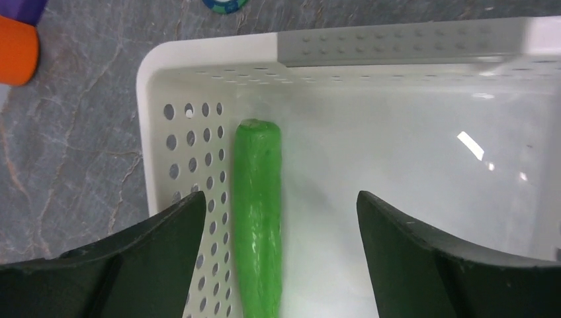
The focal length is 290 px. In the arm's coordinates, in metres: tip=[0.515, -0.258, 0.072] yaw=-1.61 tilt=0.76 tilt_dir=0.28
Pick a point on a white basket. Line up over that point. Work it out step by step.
White basket: at (413, 109)
Spot straight below the gripper: (303, 174)
Offset right in the image ≈ 0.068 m
Offset up in the image ≈ 0.044 m
Image right, in the arm's axes = (cos(yaw), sin(yaw)) = (cos(-1.61), sin(-1.61)) = (-0.039, -0.999)
Image up, in the arm's axes = (-sin(yaw), cos(yaw)) = (0.999, -0.039)
Move = offset right · image right + offset up · image up = 0.068 · (-0.039, -0.999) + 0.044 · (0.999, -0.039) = (0.041, -0.070) m
Goal = tip + move = (0.515, -0.258) + (0.041, -0.070) = (0.556, -0.328) m
Length of the move = √(0.041² + (-0.070)²) = 0.081 m
Lined up before moving (within 0.02 m)? 0.081 ≥ 0.02, so no
